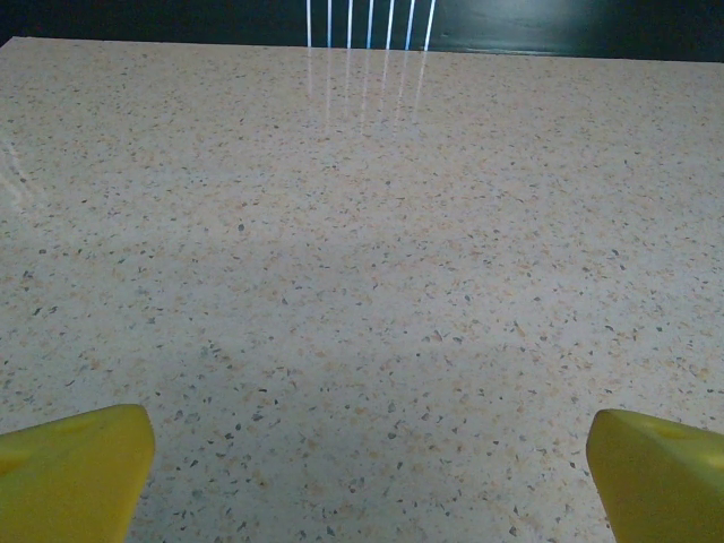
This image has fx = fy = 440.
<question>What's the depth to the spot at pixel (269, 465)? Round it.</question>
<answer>approximately 16 centimetres</answer>
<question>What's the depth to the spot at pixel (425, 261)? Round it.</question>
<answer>approximately 23 centimetres</answer>
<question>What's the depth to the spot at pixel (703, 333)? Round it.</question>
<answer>approximately 22 centimetres</answer>
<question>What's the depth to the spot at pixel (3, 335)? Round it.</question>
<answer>approximately 19 centimetres</answer>
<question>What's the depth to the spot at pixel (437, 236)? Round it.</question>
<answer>approximately 25 centimetres</answer>
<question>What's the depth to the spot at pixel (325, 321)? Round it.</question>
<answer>approximately 21 centimetres</answer>
